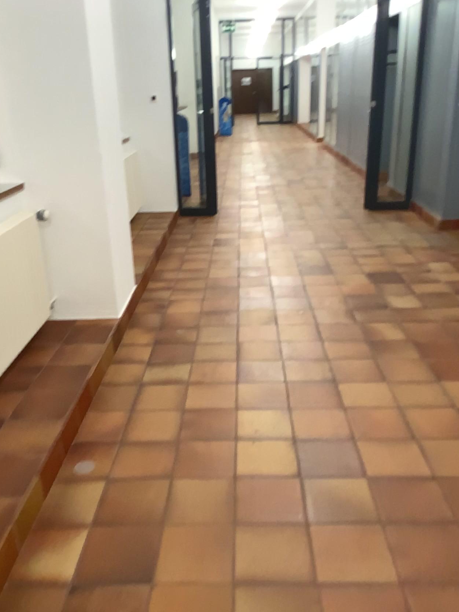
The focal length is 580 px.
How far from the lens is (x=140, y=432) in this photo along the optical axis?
2533 mm

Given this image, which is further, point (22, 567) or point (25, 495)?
point (25, 495)

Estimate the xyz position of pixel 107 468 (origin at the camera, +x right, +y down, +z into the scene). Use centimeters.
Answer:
(-49, 65, 229)

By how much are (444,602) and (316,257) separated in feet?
11.5

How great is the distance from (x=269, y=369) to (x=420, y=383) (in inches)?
29.8

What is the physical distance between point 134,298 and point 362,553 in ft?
8.68

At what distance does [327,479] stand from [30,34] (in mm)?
2597

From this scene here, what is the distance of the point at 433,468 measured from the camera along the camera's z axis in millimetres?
2256

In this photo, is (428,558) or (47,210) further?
(47,210)

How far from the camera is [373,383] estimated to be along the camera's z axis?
9.53 feet

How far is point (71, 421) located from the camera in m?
2.52

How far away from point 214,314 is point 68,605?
232 centimetres

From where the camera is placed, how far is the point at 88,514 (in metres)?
2.04

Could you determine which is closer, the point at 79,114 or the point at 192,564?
the point at 192,564

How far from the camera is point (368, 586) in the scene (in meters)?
1.73

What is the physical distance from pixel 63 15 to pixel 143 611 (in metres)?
2.75

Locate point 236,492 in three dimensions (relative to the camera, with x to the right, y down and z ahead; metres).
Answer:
(0.03, 0.69, 2.14)

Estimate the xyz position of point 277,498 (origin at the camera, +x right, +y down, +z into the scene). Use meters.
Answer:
(0.17, 0.70, 2.10)

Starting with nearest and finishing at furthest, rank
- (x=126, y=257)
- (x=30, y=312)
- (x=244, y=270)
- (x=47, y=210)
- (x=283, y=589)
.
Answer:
(x=283, y=589), (x=30, y=312), (x=47, y=210), (x=126, y=257), (x=244, y=270)

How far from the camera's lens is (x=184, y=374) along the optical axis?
3.03 metres

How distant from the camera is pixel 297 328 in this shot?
11.7ft

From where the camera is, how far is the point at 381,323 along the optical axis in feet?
11.9

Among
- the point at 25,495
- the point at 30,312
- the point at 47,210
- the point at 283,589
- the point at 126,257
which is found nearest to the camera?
the point at 283,589
